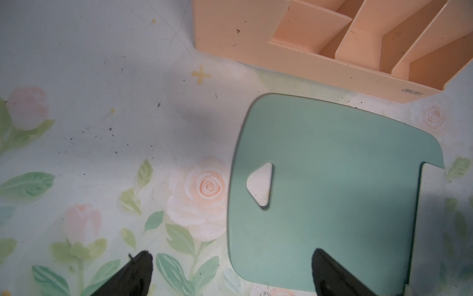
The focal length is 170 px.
The peach file organizer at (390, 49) is to the right of the end effector, true?
yes
The green board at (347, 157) is to the right of the end effector, true?
yes
I'd like the distance from the camera to the green board. Answer in a sentence.
Looking through the camera, the green board is about 24.2 centimeters away.
So how far away from us is the peach file organizer in this picture? Answer in a sentence.
The camera is separated from the peach file organizer by 21.5 centimeters.
